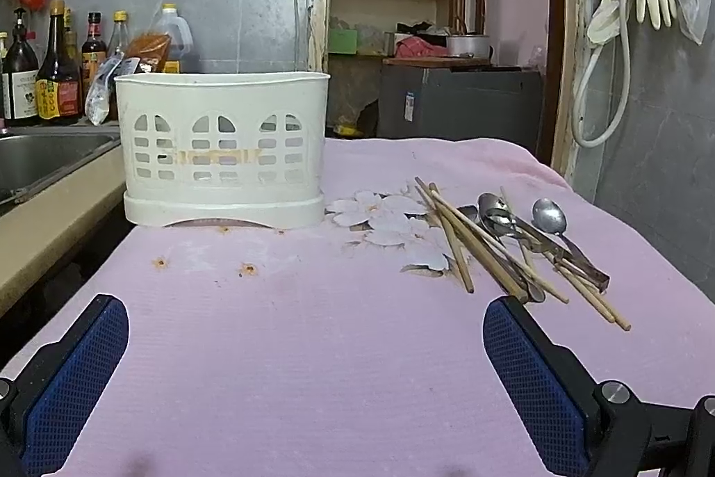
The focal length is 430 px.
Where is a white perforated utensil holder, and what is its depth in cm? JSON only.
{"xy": [208, 145], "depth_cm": 33.2}
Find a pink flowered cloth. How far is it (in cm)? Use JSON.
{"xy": [305, 425], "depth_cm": 15.3}
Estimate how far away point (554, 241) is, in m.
0.327
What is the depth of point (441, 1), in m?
2.083
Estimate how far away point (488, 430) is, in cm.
14.4
